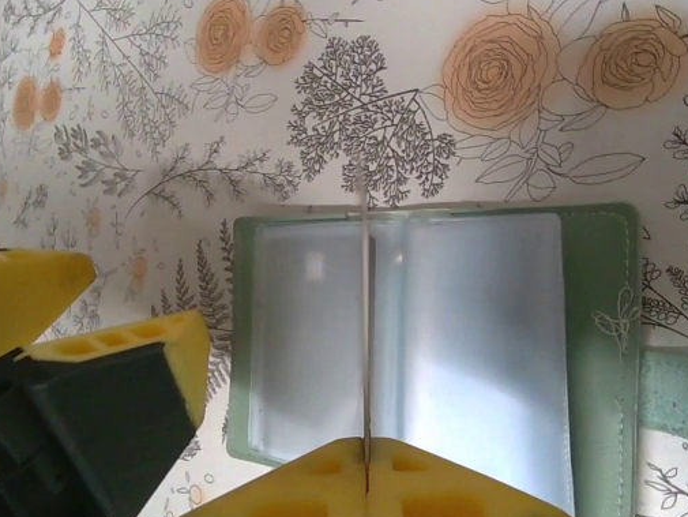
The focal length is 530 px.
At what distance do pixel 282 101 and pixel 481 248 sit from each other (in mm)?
115

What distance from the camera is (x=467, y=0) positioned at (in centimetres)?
18.2

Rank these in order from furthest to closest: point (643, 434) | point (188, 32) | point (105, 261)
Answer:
1. point (105, 261)
2. point (188, 32)
3. point (643, 434)

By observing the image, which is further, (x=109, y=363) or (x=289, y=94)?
(x=289, y=94)

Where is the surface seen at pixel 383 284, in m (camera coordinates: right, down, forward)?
(0.014, 0.009, 0.191)

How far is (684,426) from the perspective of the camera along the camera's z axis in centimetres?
13.7

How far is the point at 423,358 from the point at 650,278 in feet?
0.242

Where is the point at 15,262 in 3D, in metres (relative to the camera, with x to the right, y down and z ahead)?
(-0.146, 0.002, 0.239)

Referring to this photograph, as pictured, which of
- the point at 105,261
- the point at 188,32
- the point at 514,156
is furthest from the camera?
the point at 105,261

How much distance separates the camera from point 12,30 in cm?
41.0

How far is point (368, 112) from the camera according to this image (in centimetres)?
20.5

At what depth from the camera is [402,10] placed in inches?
7.79

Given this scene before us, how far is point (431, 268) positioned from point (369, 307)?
0.029 metres

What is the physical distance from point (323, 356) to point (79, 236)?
8.21 inches

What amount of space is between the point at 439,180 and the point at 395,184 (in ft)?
0.059

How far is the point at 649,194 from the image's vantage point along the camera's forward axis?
5.73 inches

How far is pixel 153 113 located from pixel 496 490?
0.910 ft

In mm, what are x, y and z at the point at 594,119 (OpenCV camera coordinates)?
(75, -41, 155)

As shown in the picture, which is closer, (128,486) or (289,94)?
(128,486)

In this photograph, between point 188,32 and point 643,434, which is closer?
point 643,434

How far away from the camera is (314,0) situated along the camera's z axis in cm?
22.5

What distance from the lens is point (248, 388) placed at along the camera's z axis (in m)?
0.236

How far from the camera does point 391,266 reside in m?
0.189
